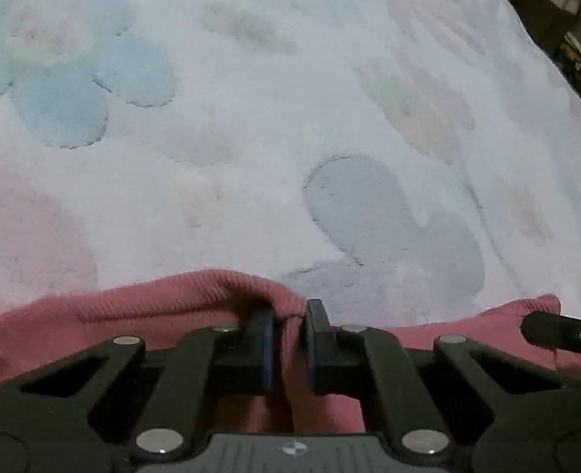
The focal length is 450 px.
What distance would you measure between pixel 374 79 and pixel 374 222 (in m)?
0.158

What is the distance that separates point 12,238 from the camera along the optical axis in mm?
146

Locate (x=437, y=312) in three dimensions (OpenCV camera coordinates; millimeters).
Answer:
(85, 45, 250)

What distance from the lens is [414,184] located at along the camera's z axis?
0.305 m

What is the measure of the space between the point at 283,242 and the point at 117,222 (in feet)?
0.263

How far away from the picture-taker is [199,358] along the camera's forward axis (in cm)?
9.2

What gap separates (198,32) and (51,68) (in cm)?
11.1

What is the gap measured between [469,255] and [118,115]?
0.241 meters

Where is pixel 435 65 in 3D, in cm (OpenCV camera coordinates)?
(16.6, -19.2, 46.8)

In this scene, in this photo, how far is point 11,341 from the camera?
0.388 feet

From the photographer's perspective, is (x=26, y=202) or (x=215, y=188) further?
(x=215, y=188)

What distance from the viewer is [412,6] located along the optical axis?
55.5cm

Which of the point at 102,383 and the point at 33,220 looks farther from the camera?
the point at 33,220

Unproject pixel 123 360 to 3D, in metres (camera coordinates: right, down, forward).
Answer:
(-0.035, 0.026, 0.088)

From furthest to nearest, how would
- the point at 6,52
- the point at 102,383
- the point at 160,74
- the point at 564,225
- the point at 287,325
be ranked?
the point at 564,225
the point at 160,74
the point at 6,52
the point at 287,325
the point at 102,383

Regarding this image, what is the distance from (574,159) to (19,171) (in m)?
0.722

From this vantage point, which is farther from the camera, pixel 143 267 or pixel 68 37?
pixel 68 37

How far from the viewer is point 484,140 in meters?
0.425

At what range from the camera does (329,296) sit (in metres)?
0.215

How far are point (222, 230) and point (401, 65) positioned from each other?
300 mm

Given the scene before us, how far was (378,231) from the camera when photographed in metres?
0.259

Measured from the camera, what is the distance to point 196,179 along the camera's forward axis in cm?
21.1

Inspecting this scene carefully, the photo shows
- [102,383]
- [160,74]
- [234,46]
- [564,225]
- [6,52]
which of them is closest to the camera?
[102,383]
